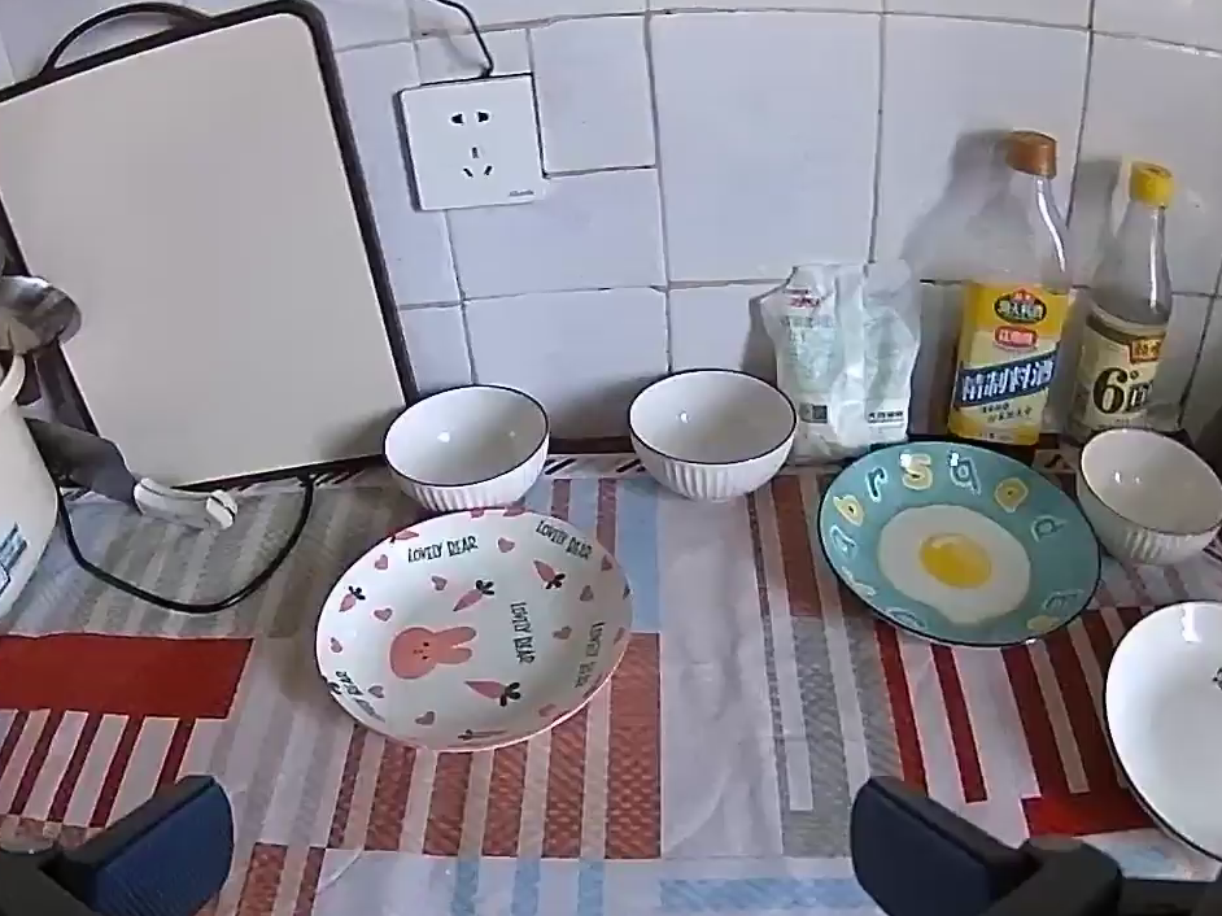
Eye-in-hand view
Determine the physical width of the shallow white ceramic bowl near (x=711, y=435).
[1] 18.6 cm
[2] 11.7 cm
[2] 11.7 cm
Determine whether the smaller bowl near (x=472, y=446) or the white cutting board is closer to the camera.
[1] the white cutting board
[2] the smaller bowl
[1] the white cutting board
